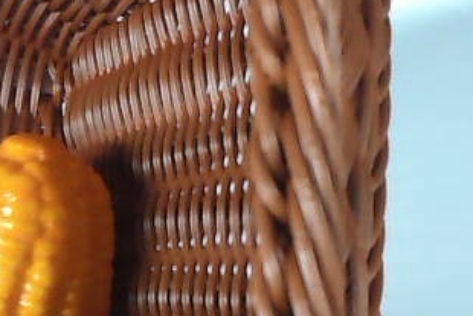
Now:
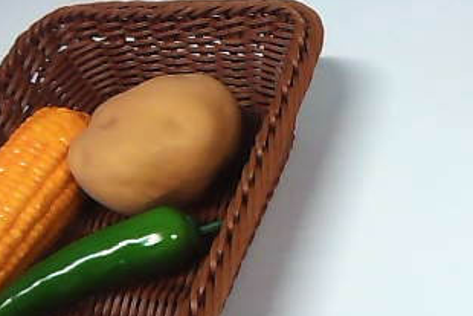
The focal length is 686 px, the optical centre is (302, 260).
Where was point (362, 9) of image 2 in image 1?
out of view
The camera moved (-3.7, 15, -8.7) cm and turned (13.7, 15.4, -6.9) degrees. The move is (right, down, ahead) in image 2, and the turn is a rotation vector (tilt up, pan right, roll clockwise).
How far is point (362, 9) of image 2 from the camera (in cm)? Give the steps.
Match in image 1: out of view, so can't triangulate
Depth by eye ~ 46.3 cm
